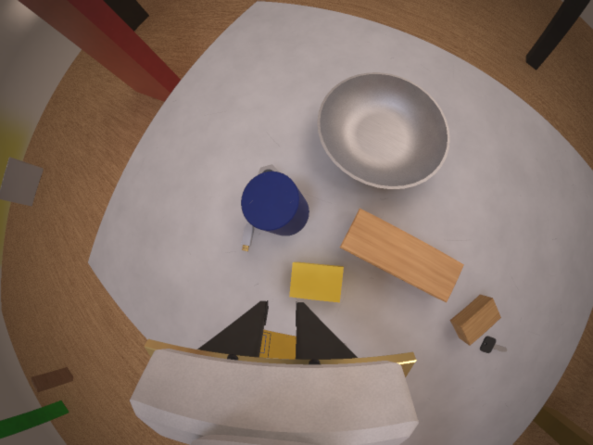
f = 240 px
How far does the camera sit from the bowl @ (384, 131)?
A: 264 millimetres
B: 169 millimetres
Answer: A
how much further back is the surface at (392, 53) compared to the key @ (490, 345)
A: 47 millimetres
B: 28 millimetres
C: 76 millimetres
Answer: C
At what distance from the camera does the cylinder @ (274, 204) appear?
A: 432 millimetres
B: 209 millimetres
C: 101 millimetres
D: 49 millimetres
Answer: B
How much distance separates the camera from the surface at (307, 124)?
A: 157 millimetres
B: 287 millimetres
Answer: B
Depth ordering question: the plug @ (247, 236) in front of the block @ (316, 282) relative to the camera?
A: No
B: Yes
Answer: A
